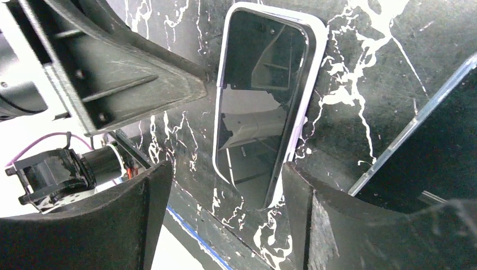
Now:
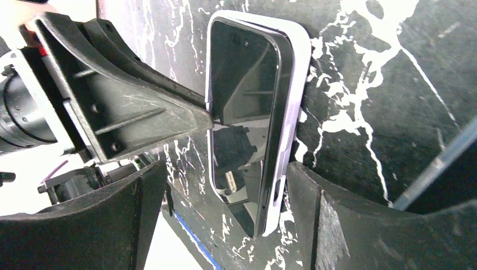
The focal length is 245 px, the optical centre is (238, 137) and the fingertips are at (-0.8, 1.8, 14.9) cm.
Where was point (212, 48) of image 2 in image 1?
[231, 33]
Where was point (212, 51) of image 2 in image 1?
[231, 36]
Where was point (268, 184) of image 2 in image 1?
[281, 156]
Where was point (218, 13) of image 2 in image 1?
[239, 4]
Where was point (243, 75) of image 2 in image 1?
[261, 55]
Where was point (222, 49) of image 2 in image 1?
[243, 35]
